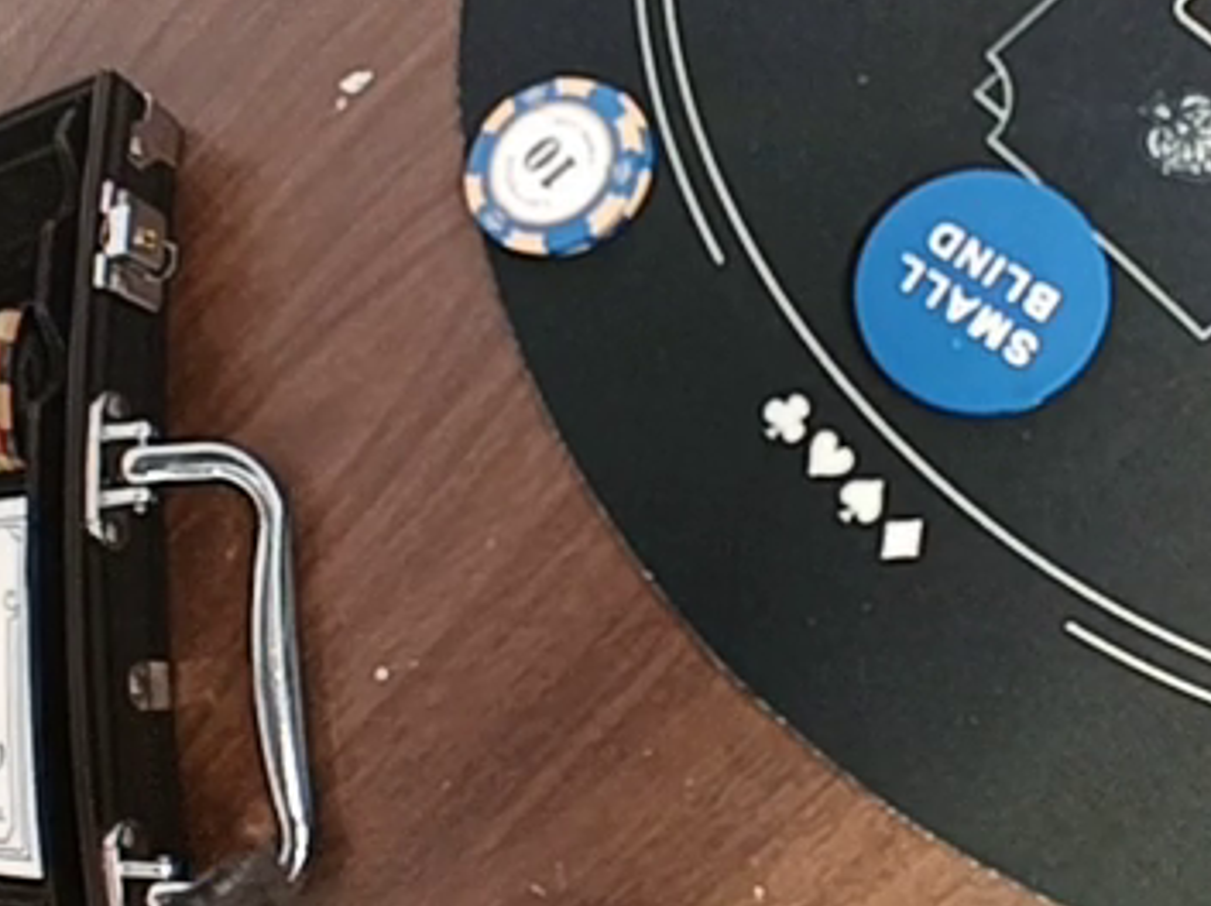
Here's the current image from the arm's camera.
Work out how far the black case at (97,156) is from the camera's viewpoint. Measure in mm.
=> Looking through the camera, the black case at (97,156) is about 243mm away.
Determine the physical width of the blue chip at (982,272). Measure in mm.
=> A grasp on the blue chip at (982,272) requires a jaw opening of about 49mm.
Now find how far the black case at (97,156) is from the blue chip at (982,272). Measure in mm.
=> The straight-line distance between the blue chip at (982,272) and the black case at (97,156) is 205mm.
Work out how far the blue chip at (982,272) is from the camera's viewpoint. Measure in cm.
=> From where the picture was taken, the blue chip at (982,272) is about 21.8cm away.
